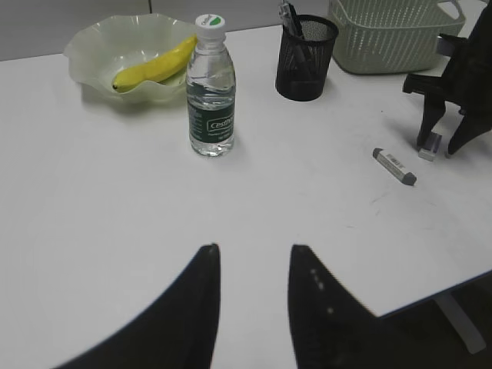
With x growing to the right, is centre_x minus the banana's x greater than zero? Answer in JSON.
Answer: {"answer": "yes"}
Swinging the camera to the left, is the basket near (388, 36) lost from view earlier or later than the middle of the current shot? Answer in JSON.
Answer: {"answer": "earlier"}
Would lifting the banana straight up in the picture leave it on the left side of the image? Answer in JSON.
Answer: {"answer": "yes"}
